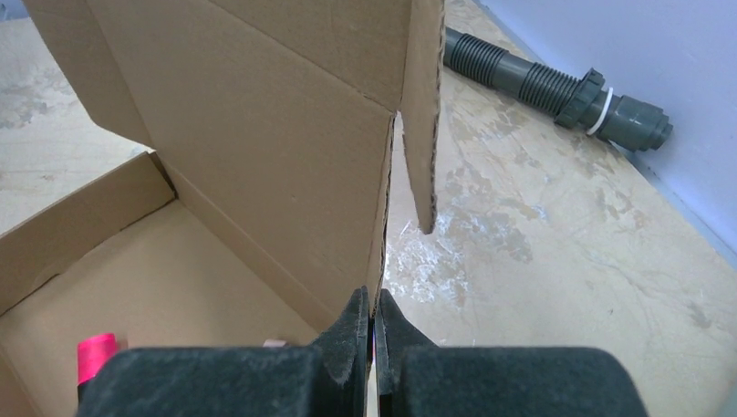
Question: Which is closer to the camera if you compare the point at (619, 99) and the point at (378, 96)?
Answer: The point at (378, 96).

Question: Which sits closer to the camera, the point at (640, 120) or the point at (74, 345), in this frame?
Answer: The point at (74, 345).

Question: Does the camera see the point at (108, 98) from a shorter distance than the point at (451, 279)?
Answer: Yes.

